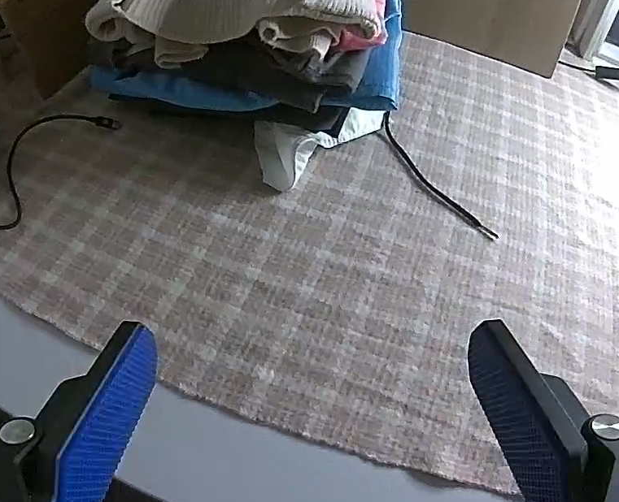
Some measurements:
> Tell me if the spot at pixel (x=144, y=317) is beyond 19 centimeters from the camera.
Yes
> Tell me if the spot at pixel (x=540, y=486) is beyond 4 centimeters from the camera.
Yes
> Tell me if the spot at pixel (x=141, y=163) is beyond 110 centimeters from the camera.
No
